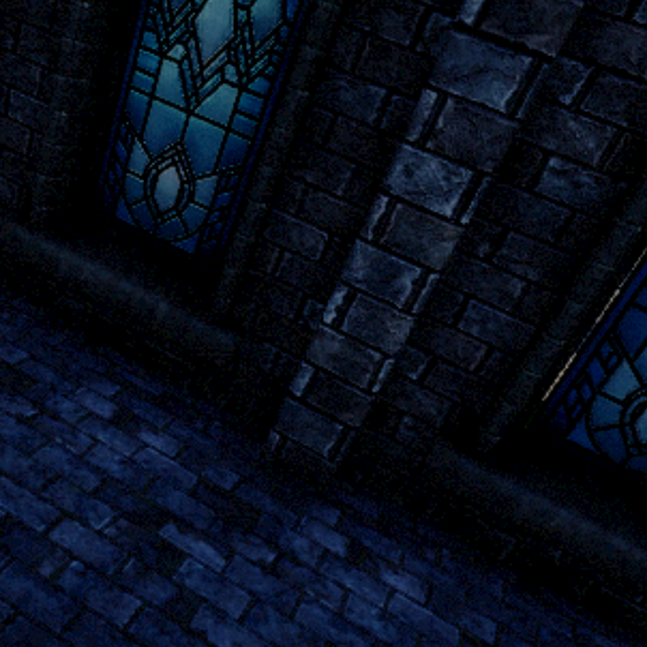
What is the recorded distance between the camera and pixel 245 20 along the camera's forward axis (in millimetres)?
3850

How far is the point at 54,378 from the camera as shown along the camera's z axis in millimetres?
3867

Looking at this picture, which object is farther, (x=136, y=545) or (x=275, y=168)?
(x=275, y=168)

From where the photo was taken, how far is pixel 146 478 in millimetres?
3438

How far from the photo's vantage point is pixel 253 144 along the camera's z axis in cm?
403

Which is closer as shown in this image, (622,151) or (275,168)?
(622,151)

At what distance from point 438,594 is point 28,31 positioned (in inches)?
154

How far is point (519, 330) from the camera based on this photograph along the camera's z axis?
3.70 metres

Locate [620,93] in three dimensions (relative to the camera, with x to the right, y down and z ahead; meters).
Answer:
(1.22, -0.97, 3.31)

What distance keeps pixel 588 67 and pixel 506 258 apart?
0.88m

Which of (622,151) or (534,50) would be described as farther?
(622,151)

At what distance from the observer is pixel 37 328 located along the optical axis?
4255 mm

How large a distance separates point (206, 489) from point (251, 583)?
0.63 metres

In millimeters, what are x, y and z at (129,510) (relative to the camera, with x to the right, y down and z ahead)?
(-960, 921, 3182)

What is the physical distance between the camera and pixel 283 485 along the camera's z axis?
388 centimetres

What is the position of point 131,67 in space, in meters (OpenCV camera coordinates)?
(-1.18, -1.53, 4.09)

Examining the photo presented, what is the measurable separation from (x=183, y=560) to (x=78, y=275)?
77.7 inches

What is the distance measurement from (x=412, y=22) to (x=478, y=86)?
526 mm

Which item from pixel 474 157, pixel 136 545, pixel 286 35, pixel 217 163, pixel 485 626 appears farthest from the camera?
pixel 217 163

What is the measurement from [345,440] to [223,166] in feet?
5.77

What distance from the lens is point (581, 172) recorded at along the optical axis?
343cm

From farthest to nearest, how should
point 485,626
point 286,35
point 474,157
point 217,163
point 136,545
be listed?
point 217,163
point 286,35
point 485,626
point 474,157
point 136,545

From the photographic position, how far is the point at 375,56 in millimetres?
3510
